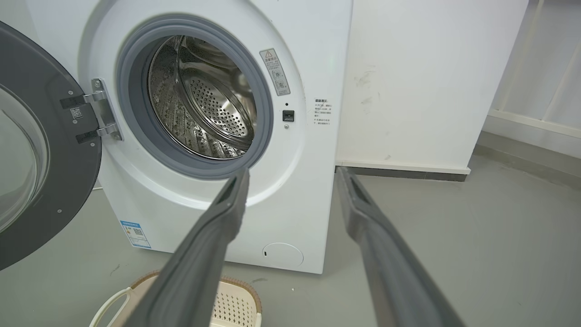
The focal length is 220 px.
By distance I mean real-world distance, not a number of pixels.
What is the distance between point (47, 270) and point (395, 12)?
1450 mm

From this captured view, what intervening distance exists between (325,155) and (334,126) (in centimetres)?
6.1

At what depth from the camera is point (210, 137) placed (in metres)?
0.848

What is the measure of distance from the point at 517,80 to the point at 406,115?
0.686m

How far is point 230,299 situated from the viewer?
0.511 meters

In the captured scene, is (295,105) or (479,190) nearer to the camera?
(295,105)

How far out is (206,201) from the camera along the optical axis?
576 millimetres

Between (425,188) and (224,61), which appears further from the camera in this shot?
(425,188)

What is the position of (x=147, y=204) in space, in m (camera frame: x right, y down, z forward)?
(-0.377, 0.113, 0.596)

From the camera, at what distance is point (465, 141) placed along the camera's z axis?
961mm

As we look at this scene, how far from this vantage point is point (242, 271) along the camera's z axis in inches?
26.44

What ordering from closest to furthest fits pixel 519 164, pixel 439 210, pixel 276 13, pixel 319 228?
pixel 276 13
pixel 319 228
pixel 439 210
pixel 519 164

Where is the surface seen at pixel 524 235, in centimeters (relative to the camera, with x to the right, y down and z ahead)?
(85.1, 26.7, 76.0)

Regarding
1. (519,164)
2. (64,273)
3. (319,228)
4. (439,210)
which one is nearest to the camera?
(319,228)

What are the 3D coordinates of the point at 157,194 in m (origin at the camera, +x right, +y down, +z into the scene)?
(-0.333, 0.082, 0.569)

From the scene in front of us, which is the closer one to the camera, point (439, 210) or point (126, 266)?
point (126, 266)

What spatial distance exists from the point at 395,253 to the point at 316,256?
0.579 m

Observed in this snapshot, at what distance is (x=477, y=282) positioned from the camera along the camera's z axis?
622 mm

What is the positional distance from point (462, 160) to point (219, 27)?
112.3 cm

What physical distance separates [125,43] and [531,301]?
116.6 centimetres

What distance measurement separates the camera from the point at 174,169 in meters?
0.545

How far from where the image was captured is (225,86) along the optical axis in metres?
0.814

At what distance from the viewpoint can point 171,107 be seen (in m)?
0.776
